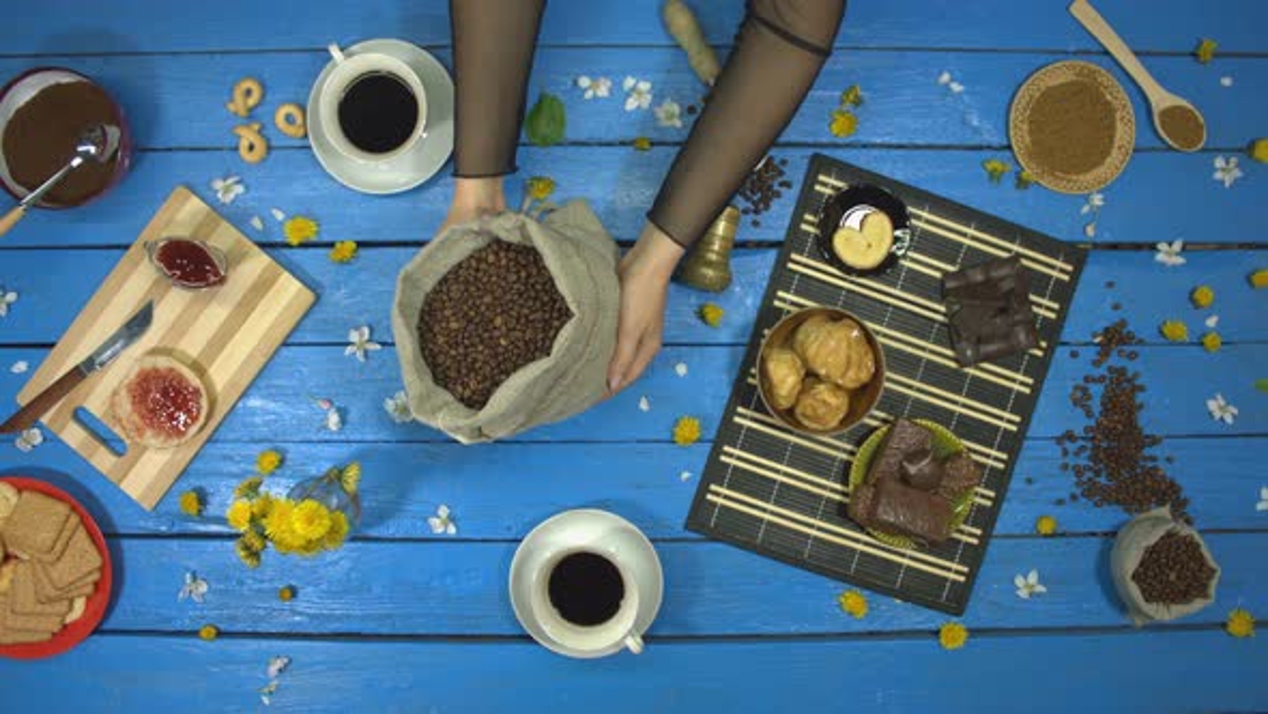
Of the burlap sack of coffee beans seen at [572, 343] and the bowl of ground coffee seen at [1073, 127], the one with the larger depth is the bowl of ground coffee.
The camera is separated from the striped bamboo mat by 111.3 cm.
The direct distance between the striped bamboo mat seen at [918, 383] and the white saucer seen at [400, 164] works out to 58.6 cm.
Along the camera's viewing axis, the white saucer seen at [400, 164] is 107.2 cm out.
The camera sees pixel [226, 188] at a depth of 110.9 cm.
